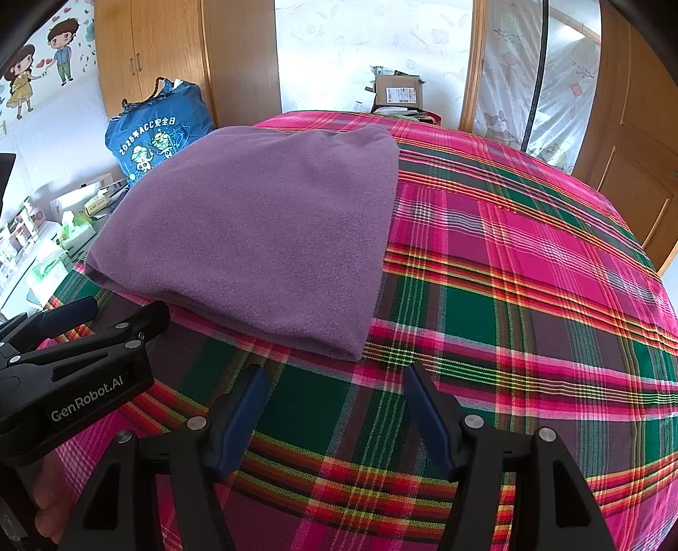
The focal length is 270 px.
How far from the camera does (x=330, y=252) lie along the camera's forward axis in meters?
0.127

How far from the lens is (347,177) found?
0.163m

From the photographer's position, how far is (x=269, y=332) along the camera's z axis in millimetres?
107

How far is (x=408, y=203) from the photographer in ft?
0.742

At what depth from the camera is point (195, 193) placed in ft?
0.507

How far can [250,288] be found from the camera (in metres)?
0.116

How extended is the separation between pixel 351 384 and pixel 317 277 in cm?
5.1

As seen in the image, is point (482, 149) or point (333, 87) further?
point (333, 87)

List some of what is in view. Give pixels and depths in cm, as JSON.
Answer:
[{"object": "plaid bedspread", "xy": [513, 298], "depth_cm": 15.3}]

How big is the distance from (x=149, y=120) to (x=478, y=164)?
2.335ft

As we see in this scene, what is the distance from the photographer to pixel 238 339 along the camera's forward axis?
0.134 metres

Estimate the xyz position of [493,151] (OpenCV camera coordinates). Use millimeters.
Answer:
(264, -220, 375)

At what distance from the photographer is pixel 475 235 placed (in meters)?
0.197

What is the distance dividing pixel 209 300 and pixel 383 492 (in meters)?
0.113

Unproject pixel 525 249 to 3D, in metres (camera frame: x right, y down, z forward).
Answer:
(0.159, -0.026, 0.190)

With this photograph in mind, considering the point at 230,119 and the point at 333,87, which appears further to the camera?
the point at 333,87

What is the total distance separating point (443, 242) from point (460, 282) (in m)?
0.039

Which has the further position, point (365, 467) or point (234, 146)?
point (234, 146)
